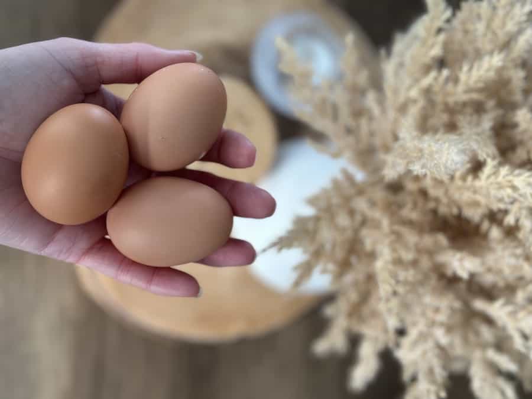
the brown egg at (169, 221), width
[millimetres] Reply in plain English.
To fit around the brown egg at (169, 221), the fingers should spread 40 millimetres.
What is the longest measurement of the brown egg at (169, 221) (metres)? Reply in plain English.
The actual length of the brown egg at (169, 221) is close to 0.057 metres.
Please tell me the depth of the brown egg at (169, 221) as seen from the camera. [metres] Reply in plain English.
The brown egg at (169, 221) sits 0.335 metres from the camera.
